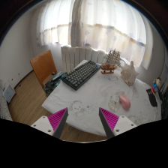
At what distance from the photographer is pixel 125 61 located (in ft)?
2.245

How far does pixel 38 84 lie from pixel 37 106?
0.636m

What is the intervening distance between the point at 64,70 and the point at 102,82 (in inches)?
36.59

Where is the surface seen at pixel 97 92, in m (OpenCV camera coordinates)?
(0.088, 0.056, 0.410)

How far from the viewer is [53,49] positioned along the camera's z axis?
1.070 metres

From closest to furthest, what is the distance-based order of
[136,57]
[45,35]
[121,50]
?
1. [136,57]
2. [121,50]
3. [45,35]

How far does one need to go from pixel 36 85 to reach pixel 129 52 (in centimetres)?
201.4

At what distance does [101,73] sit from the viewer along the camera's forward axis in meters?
0.563

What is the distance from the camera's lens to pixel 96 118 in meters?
0.295

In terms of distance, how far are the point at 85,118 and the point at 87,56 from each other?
0.767 meters

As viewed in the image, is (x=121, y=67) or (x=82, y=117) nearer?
(x=82, y=117)

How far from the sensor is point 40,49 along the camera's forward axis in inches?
46.22

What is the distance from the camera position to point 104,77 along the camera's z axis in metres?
0.523

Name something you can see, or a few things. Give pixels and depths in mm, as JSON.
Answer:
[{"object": "model ship", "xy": [111, 60], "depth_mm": 471}, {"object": "table", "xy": [90, 94], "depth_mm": 397}]

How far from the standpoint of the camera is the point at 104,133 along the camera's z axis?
23.9 cm

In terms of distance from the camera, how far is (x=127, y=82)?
0.485 meters

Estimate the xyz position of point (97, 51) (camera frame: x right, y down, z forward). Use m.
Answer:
(0.173, -0.404, 0.738)
